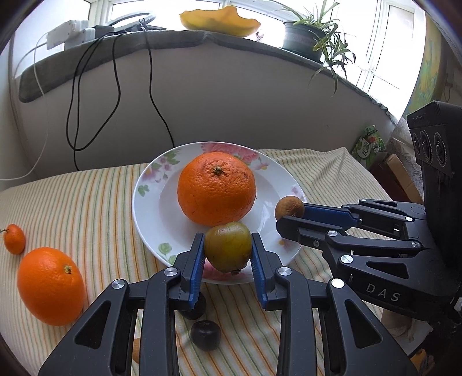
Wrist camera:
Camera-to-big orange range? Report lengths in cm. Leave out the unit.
13.9
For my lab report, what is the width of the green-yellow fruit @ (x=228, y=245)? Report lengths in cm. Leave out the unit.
3.0
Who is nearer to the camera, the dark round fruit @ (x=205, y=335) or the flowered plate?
dark round fruit
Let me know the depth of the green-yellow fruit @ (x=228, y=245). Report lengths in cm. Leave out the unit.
10.1
